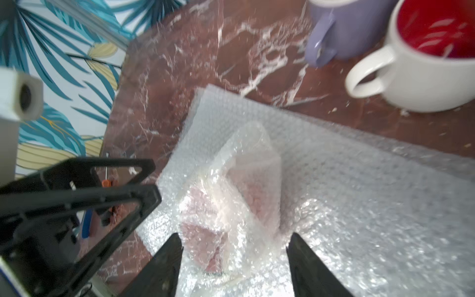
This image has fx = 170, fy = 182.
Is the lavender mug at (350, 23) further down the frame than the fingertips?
No.
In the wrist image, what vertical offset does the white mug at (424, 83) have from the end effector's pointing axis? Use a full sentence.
The up/down offset of the white mug at (424, 83) from the tool axis, in the gripper's own frame, is 7.0 cm up.
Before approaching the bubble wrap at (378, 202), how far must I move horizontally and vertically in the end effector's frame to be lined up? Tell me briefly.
You'd move 15.0 cm right and 3.9 cm down.
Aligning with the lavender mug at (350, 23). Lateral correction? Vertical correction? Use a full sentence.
For a straight-on approach to the lavender mug at (350, 23), shift the end effector 11.6 cm right and 11.6 cm up.
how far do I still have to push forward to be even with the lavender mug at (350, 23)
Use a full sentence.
The approach-axis offset between the TCP and the lavender mug at (350, 23) is 13.9 cm.
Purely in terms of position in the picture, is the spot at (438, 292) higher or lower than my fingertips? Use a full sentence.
The spot at (438, 292) is lower in the picture.
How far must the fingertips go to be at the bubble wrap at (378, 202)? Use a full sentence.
The distance from the fingertips to the bubble wrap at (378, 202) is 17.0 cm.
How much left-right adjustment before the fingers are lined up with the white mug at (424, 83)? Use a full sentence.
To line the gripper up with the white mug at (424, 83), it needs to move 15.6 cm right.
